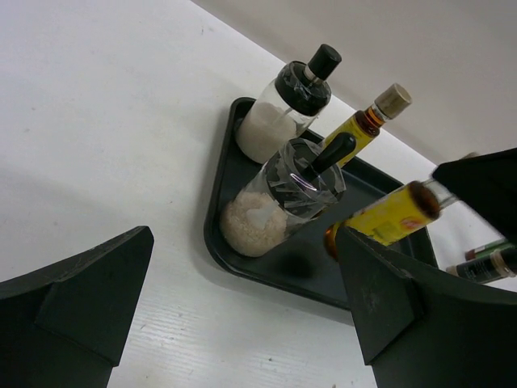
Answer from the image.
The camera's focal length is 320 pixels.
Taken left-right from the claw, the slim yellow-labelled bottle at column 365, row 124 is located 5.1 inches right.
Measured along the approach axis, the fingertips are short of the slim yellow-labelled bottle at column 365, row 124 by 7.9 inches.
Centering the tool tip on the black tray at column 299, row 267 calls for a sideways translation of 2.1 inches right.
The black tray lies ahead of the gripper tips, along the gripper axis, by 2.9 inches.
